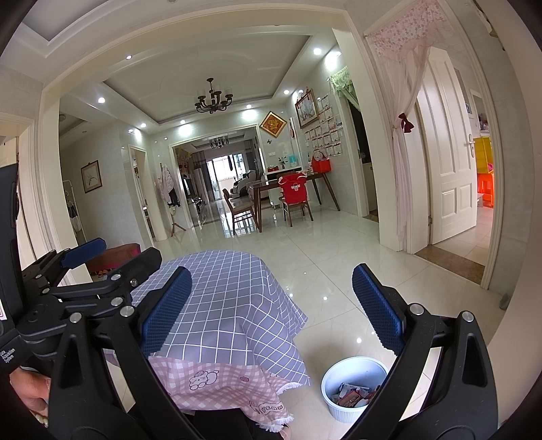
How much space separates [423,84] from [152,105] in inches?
155.75

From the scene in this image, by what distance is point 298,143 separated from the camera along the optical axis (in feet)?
14.87

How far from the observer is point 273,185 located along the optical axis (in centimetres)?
329.7

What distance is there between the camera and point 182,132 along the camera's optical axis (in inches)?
168.74

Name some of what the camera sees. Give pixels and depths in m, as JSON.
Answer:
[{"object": "grey-blue checked cloth", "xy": [230, 298], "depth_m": 0.465}]

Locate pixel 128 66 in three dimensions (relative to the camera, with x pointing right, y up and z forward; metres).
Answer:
(-1.602, 1.571, 1.495)

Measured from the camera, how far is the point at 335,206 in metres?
3.57

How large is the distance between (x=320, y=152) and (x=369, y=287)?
3731 millimetres

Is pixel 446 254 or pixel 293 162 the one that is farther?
pixel 293 162

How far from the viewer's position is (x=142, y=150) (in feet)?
11.79

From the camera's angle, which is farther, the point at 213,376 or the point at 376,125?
the point at 376,125

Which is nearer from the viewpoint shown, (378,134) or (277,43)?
(378,134)

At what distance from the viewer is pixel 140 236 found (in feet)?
9.64

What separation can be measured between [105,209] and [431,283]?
4293mm

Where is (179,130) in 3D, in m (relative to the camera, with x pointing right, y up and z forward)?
(-2.157, 1.796, 4.269)

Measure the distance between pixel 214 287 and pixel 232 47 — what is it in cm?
273.9

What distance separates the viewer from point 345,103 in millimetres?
2552

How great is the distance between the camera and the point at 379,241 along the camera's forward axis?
200.1 cm
